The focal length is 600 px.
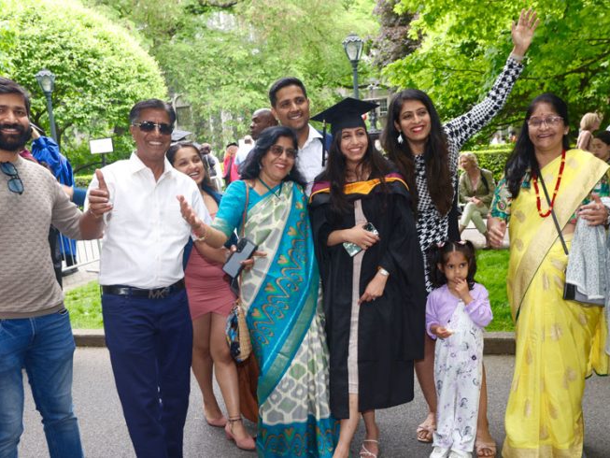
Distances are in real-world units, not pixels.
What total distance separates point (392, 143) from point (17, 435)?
2557mm

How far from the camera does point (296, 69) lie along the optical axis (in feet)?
90.1

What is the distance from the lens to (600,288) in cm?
321

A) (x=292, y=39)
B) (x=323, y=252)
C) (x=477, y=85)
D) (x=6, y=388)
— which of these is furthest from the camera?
(x=292, y=39)

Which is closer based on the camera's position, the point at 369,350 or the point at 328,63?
the point at 369,350

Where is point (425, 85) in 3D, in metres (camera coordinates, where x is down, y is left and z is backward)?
(-2.05, -1.72, -8.53)

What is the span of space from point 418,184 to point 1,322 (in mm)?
2376

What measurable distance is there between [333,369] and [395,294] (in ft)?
1.85

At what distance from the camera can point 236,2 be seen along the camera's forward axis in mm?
30296

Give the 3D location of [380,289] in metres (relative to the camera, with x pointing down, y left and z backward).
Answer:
(0.34, -0.43, -3.40)

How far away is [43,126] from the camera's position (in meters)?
21.8

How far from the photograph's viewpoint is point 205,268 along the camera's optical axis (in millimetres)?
4123

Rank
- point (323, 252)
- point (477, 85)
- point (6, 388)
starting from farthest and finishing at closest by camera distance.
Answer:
point (477, 85) → point (323, 252) → point (6, 388)

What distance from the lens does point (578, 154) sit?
11.1ft

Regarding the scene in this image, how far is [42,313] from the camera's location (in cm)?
305

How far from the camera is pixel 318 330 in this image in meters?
3.52

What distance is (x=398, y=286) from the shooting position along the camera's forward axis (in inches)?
137

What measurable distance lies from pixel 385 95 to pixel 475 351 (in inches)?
984

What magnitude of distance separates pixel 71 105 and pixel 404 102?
19588 mm

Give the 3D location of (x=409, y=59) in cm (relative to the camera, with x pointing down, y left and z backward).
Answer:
(-243, -150, -857)

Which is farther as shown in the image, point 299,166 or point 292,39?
point 292,39

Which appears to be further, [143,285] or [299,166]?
[299,166]

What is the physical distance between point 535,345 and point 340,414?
1179 millimetres
